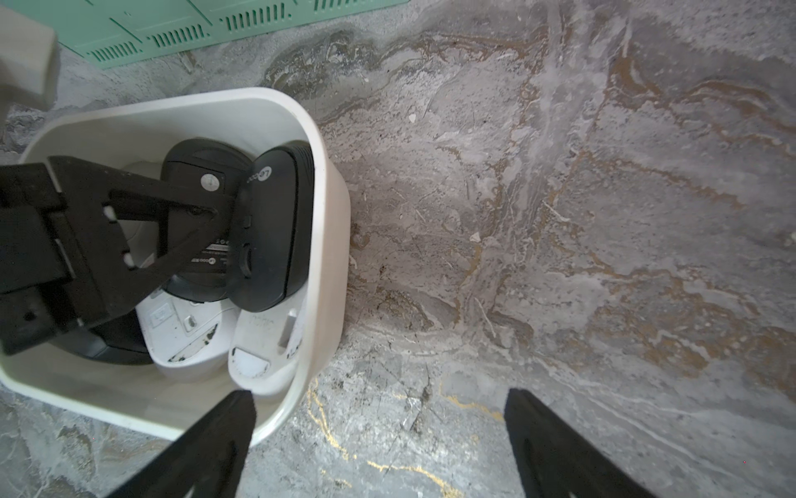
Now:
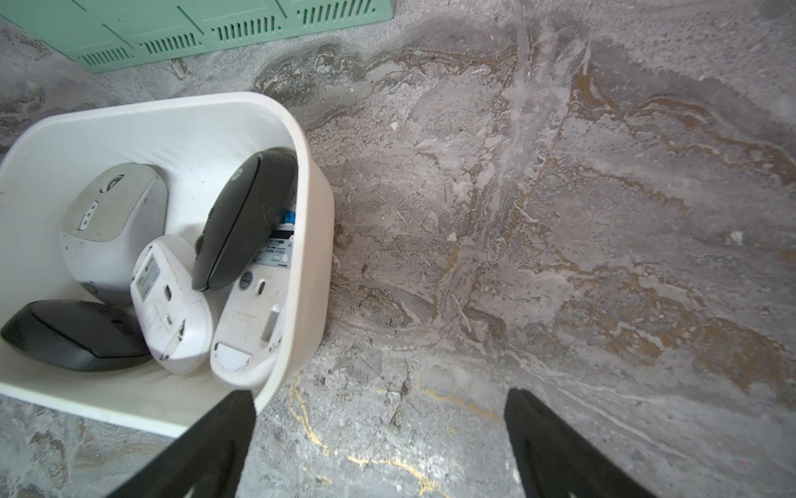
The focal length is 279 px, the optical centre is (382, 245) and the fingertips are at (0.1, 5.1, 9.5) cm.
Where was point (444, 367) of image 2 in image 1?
[467, 373]
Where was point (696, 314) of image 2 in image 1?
[748, 322]
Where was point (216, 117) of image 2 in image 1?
[226, 114]
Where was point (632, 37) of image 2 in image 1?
[680, 12]
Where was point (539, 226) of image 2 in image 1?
[570, 225]
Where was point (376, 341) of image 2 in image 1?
[395, 345]
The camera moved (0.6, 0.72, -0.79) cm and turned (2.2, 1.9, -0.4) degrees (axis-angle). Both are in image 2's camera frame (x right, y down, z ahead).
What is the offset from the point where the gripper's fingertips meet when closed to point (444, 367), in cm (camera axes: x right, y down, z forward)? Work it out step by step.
Match in image 1: (467, 373)
Lens distortion: small
With the camera's turn undone = (467, 373) rotated by (-2.2, -1.9, 0.4) degrees = (458, 385)
Parallax in y = 385 - 367 = 18 px
Pixels from centre = 385 - 245 = 140 px
Depth = (focal length * move down - pixels from centre * move ahead) / parallax = (279 * 0.72 - 140 * (-0.79)) / 18 = (200.88 - (-110.6)) / 18 = 311.48 / 18 = 17.3 cm
Right of the camera ≈ 3.9 cm
Down from the camera ≈ 7.0 cm
From the fingertips = (right, down, depth) - fingertips = (3.9, 7.0, 17.3) - (0.1, 5.1, 9.5) = (3.8, 1.9, 7.8) cm
If I closed now, would that point be between the fingertips? no
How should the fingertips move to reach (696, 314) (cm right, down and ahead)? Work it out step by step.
Match in image 1: (748, 322)
Lens distortion: small
With the camera's turn undone = (748, 322) rotated by (-2.2, -1.9, 0.4) degrees = (727, 333)
Parallax in x = 727 - 696 = 31 px
Pixels from centre = 727 - 382 = 345 px
Depth = (focal length * move right - pixels from centre * move ahead) / parallax = (279 * 0.6 - 345 * (-0.79)) / 31 = (167.4 - (-272.55)) / 31 = 439.95 / 31 = 14.2 cm
Right of the camera ≈ 16.1 cm
Down from the camera ≈ 3.3 cm
From the fingertips = (right, down, depth) - fingertips = (16.1, 3.3, 14.2) - (0.1, 5.1, 9.5) = (16.0, -1.8, 4.7) cm
If I closed now, would that point be between the fingertips? no
